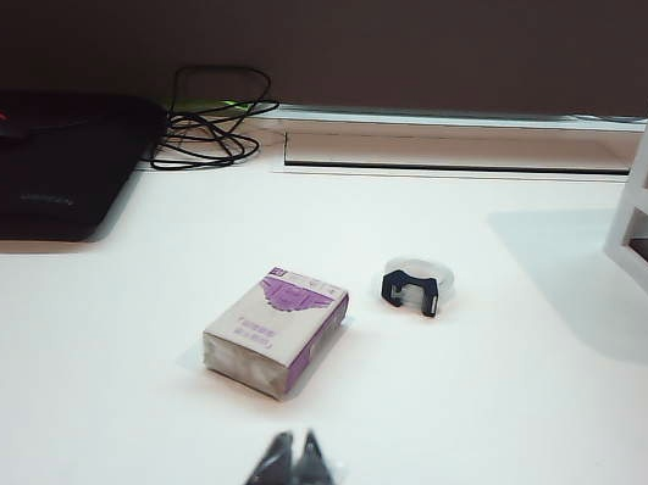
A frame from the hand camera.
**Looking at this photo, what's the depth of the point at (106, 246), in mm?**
roughly 416 mm

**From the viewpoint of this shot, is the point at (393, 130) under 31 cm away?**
no

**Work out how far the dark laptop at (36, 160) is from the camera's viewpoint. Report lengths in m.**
roughly 0.479 m

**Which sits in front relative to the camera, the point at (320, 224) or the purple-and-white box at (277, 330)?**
the purple-and-white box at (277, 330)

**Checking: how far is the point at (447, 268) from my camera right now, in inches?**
roughly 15.3 in

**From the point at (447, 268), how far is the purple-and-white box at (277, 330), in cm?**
roughly 14.5 cm

